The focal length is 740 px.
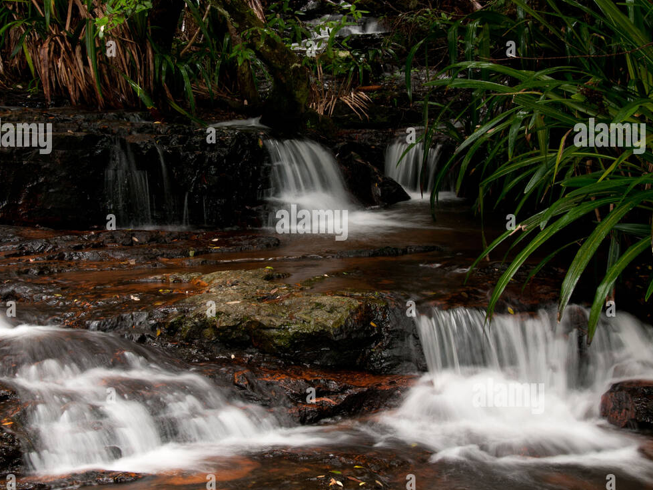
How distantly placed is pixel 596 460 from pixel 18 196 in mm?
5215

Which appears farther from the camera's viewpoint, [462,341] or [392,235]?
[392,235]

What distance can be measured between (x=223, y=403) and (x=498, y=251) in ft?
9.59

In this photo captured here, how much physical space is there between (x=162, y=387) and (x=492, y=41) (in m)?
3.87

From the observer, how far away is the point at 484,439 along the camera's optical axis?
146 inches

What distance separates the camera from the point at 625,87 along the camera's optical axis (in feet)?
14.8

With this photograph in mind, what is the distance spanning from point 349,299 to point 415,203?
4088 millimetres

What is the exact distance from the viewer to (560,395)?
421 centimetres

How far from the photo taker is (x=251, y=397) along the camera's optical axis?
3765 millimetres

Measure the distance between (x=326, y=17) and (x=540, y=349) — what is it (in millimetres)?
8708

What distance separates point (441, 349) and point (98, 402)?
1927 millimetres

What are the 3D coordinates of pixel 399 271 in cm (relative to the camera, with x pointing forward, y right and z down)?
(520, 51, 18)

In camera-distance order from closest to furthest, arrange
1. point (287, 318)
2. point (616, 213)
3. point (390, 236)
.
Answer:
point (616, 213)
point (287, 318)
point (390, 236)

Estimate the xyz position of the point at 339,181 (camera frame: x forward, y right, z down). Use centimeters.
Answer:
(800, 14, -68)

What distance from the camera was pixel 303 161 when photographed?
784 centimetres

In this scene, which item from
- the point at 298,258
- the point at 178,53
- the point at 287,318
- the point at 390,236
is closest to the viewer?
the point at 287,318

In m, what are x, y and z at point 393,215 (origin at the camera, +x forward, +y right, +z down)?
(7.68, 0.69, -0.31)

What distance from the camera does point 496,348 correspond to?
14.3 ft

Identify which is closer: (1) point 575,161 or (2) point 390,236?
(1) point 575,161

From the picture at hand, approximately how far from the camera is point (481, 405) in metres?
4.04

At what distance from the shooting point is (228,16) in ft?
24.9

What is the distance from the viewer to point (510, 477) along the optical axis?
3293mm

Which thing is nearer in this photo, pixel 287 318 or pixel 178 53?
pixel 287 318
